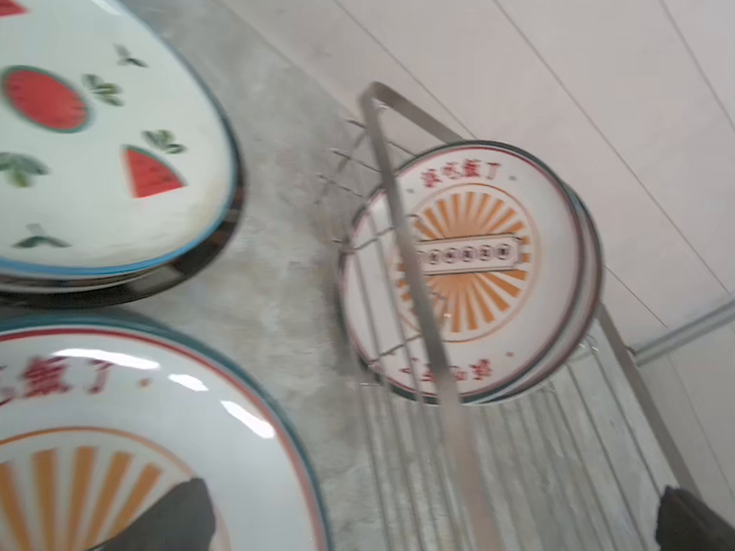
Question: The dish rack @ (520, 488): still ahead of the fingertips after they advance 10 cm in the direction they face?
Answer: Yes

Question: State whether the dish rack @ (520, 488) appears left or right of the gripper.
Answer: Right

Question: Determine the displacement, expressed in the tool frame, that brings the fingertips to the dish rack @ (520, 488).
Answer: Right: 8.1 cm; down: 28.7 cm; forward: 21.9 cm

